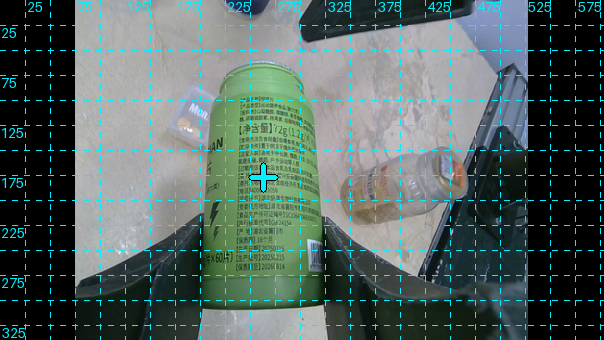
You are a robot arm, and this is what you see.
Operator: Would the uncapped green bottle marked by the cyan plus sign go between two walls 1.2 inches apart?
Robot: no
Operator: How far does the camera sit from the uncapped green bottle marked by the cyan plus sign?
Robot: 4.4 inches
